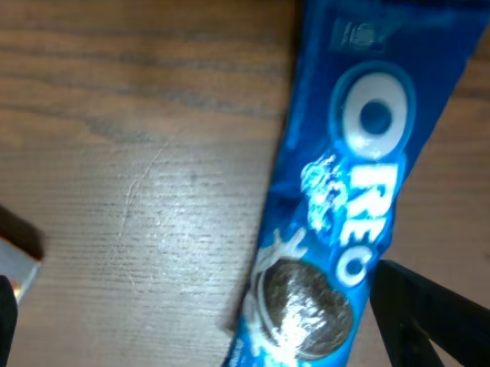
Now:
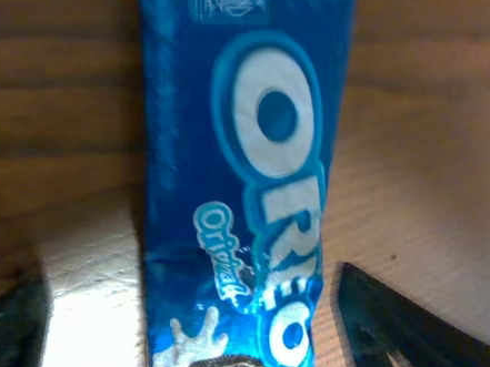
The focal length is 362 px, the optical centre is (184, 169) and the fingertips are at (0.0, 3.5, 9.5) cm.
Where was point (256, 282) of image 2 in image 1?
[336, 223]
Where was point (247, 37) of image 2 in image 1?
[366, 64]
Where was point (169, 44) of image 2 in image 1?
[312, 60]
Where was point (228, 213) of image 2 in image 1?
[325, 172]
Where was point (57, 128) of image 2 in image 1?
[234, 97]
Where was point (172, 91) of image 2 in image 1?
[307, 92]
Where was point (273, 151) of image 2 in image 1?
[368, 140]
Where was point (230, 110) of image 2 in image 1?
[342, 108]
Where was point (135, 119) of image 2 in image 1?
[286, 100]
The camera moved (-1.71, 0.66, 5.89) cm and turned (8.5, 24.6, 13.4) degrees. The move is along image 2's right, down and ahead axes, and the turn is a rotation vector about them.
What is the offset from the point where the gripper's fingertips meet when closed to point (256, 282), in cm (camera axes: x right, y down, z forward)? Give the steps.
Same point in image 1: (336, 223)
Lens distortion: small
Corrected for the turn = (336, 223) rotated by (-8.5, -24.6, -13.4) degrees = (189, 255)
Parallax in x = 189 − 256 = -67 px
Pixels from centre = 189 − 184 = 5 px
Depth = (focal length × move right − pixels from centre × move ahead) ÷ parallax = (362 × (-1.71) − 5 × 5.89) ÷ (-67) = (-619.02 − 29.45) ÷ (-67) = -648.47 ÷ (-67) = 9.7 cm
Right of the camera = (x − centre x) × depth ÷ focal length = (256 − 184) × 9.7 ÷ 362 = 1.9 cm
Down from the camera = (y − centre y) × depth ÷ focal length = (282 − 169) × 9.7 ÷ 362 = 3.0 cm
From the fingertips = (right, down, depth) − fingertips = (1.9, 3.0, 9.7) − (0.0, 3.5, 9.5) = (1.9, -0.5, 0.2) cm
Between the fingers? yes
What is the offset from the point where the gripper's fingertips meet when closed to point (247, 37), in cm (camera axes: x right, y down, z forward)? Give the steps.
Same point in image 1: (366, 64)
Lens distortion: small
Corrected for the turn = (366, 64) rotated by (-8.5, -24.6, -13.4) degrees = (176, 110)
Parallax in y = 110 − 37 = 73 px
Pixels from centre = 110 − 169 = -59 px
Depth = (focal length × move down − pixels from centre × move ahead) ÷ parallax = (362 × 0.66 − (-59) × 5.89) ÷ 73 = (238.92 − (-347.51)) ÷ 73 = 586.43 ÷ 73 = 8.0 cm
Right of the camera = (x − centre x) × depth ÷ focal length = (247 − 184) × 8.0 ÷ 362 = 1.4 cm
Down from the camera = (y − centre y) × depth ÷ focal length = (37 − 169) × 8.0 ÷ 362 = -2.9 cm
From the fingertips = (right, down, depth) − fingertips = (1.4, -2.9, 8.0) − (0.0, 3.5, 9.5) = (1.4, -6.4, -1.5) cm
Between the fingers? no
